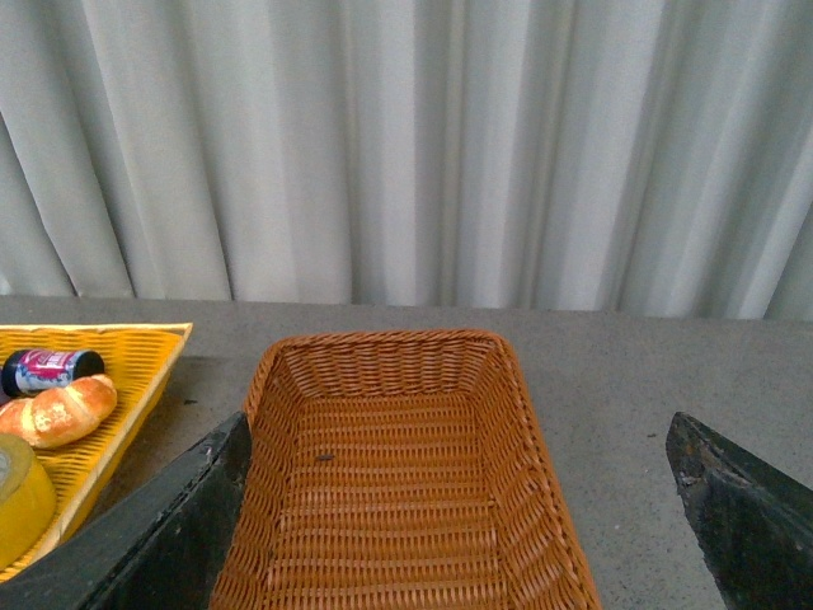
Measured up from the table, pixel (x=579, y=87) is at 11.2 inches.
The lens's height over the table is 13.7 inches.
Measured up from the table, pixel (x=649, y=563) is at 0.0 inches.
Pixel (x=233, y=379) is 0.0 inches above the table.
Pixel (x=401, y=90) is 11.1 inches above the table.
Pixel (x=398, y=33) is 13.4 inches above the table.
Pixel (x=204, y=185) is 6.8 inches above the table.
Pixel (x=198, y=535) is 11.0 inches above the table.
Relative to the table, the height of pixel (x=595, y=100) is 10.7 inches.
